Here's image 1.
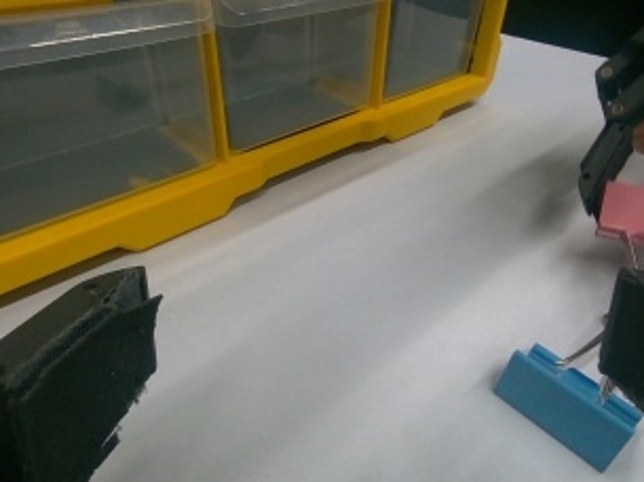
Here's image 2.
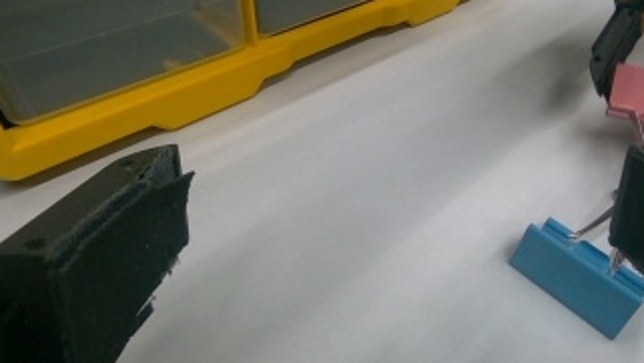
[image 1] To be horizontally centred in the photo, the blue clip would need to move left.
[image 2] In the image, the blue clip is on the right.
